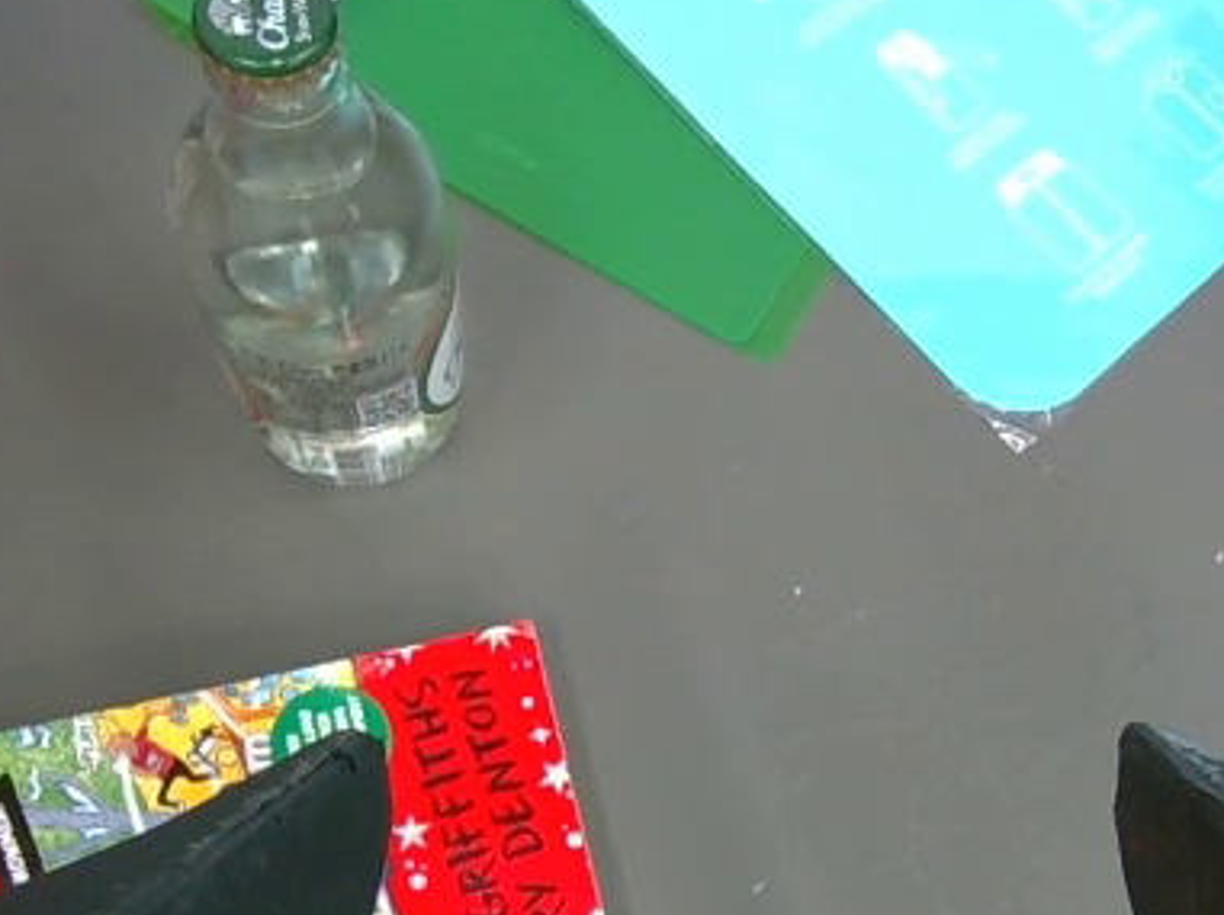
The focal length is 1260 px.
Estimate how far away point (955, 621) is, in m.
0.404
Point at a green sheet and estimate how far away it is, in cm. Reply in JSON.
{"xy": [541, 120], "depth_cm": 43.5}
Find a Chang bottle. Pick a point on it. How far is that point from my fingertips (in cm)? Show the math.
Where the fingertips would meet: at (747, 758), depth ≈ 14.9 cm
Chang bottle: at (306, 184), depth ≈ 26.7 cm
Ahead = object depth − fingertip depth = 26.7 − 14.9 = 11.8 cm
Right of the fingertips ≈ -9.3 cm
Down from the fingertips ≈ -10.7 cm
Distance = √(ahead² + right² + down²) = √(11.8² + (-9.3)² + (-10.7)²) = 18.4 cm
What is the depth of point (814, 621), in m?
0.396
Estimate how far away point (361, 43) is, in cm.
43.1
